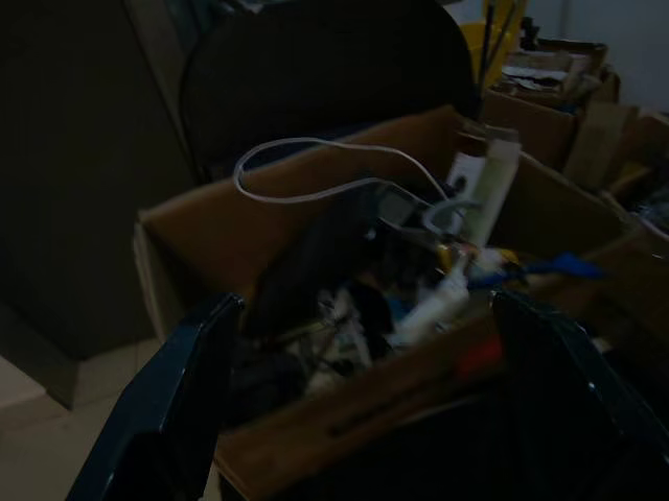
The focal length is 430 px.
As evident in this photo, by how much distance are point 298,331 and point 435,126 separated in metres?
0.34

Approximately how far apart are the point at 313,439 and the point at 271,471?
5.1 centimetres

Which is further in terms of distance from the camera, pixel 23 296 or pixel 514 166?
pixel 23 296

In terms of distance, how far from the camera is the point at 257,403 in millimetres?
423

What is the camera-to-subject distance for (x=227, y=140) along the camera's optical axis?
585mm

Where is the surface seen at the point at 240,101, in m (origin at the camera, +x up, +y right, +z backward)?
(0.197, -0.130, -0.573)

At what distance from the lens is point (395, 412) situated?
0.43m

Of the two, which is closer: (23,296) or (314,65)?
(314,65)

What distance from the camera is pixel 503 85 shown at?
3.845 feet

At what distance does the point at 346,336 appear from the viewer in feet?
1.65

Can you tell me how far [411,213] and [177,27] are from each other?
0.54 m

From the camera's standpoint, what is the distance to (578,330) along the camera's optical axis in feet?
0.28

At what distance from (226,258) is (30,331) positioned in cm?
67.4

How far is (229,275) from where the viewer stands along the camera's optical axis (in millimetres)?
597

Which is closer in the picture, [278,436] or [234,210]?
[278,436]

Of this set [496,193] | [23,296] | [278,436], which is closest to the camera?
[278,436]

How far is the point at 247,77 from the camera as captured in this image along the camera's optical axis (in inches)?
22.26

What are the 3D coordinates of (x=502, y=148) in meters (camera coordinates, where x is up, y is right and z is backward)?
(0.122, 0.199, -0.520)

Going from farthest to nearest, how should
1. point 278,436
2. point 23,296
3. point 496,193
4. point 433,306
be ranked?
point 23,296, point 496,193, point 433,306, point 278,436

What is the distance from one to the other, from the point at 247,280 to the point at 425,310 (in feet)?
0.95

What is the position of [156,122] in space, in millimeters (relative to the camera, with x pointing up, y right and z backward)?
(232, -333, -785)

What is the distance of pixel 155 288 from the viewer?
1.404ft

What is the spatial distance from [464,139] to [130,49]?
55.2cm
